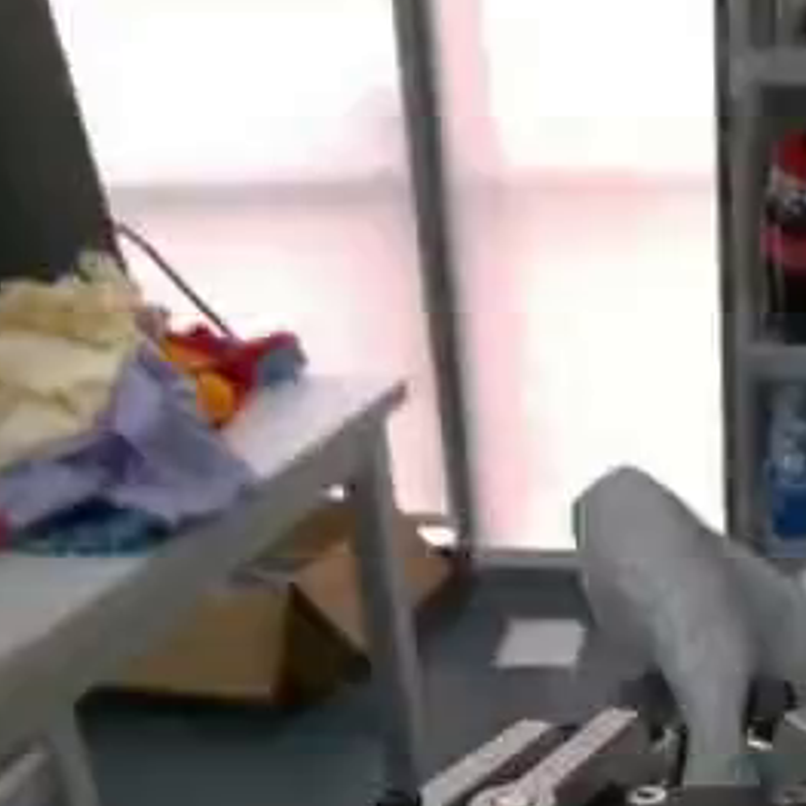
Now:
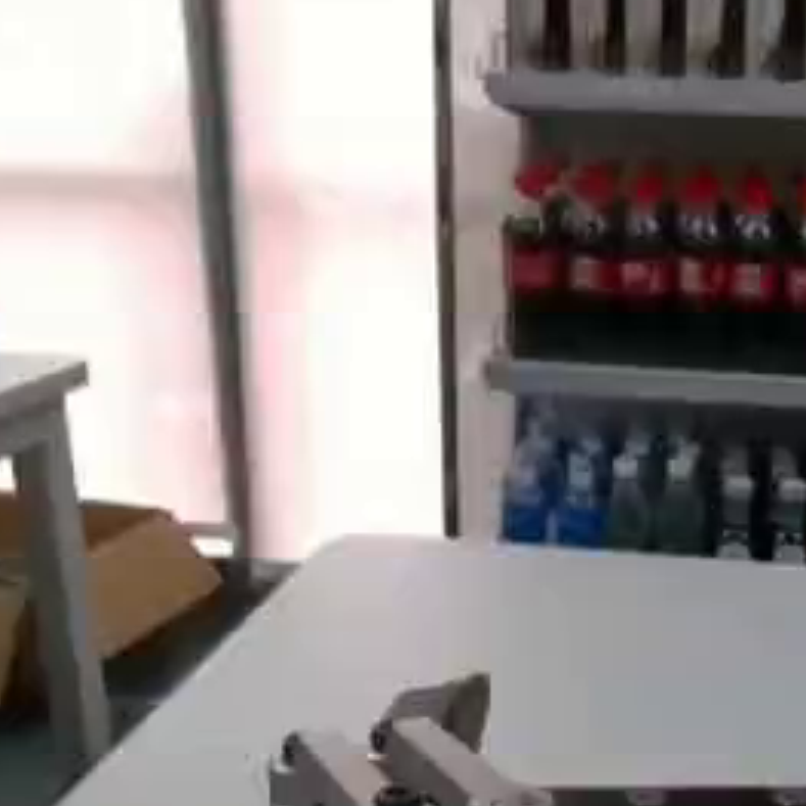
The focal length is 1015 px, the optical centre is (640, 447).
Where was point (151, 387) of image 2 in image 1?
hidden
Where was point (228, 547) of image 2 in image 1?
[451, 534]
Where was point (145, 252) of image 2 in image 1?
[363, 257]
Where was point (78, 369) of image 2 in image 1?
[400, 388]
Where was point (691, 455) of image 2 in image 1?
out of view
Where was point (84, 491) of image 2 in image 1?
hidden
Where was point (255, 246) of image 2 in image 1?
[471, 241]
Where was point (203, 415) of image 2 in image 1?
[425, 410]
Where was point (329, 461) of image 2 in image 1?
[548, 449]
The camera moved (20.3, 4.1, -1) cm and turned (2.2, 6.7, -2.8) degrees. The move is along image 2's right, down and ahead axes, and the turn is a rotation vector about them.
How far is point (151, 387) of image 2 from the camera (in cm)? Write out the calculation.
Match in image 1: hidden, so can't triangulate
Depth by eye ≈ 206.9 cm
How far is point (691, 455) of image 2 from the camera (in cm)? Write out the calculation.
Match in image 1: out of view, so can't triangulate
Depth by eye ≈ 139.1 cm
